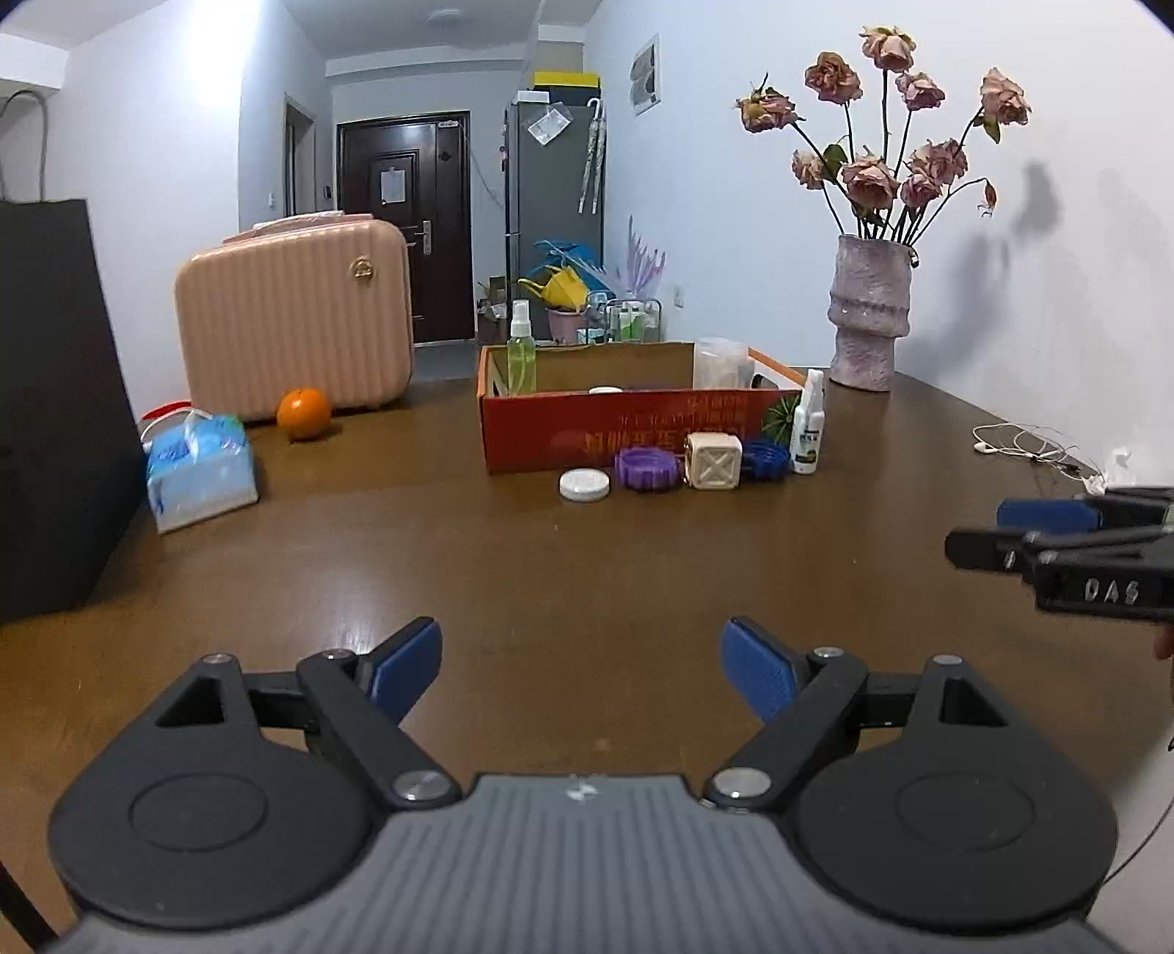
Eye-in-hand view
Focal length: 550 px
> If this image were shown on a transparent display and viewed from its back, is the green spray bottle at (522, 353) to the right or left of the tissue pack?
Left
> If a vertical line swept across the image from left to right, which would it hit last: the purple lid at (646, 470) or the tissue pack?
The purple lid
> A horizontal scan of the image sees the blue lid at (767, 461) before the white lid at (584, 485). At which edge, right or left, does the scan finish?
Left
